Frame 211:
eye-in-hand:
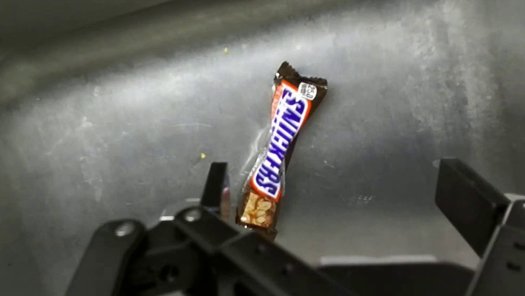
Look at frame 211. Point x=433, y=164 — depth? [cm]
28.8 cm
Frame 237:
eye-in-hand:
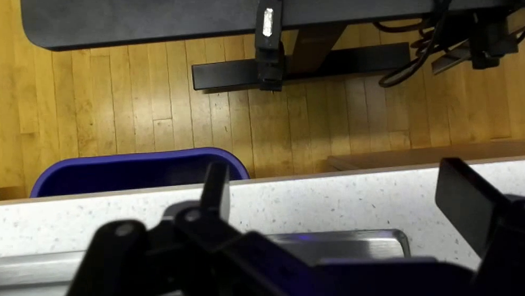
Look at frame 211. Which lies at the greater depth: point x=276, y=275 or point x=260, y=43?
Point x=260, y=43
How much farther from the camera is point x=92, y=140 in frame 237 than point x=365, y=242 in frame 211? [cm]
78.3 cm
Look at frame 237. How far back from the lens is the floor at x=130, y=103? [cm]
108.4 cm
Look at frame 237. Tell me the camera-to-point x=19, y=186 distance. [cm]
109.1 cm
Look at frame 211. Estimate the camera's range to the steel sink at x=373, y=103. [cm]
28.3 cm
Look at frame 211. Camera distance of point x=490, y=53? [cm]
26.3 cm
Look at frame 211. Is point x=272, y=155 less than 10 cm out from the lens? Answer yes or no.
No
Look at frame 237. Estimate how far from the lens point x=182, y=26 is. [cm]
29.7 cm
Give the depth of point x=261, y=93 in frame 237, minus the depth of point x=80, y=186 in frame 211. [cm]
77.4 cm
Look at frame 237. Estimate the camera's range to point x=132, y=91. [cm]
108.3 cm
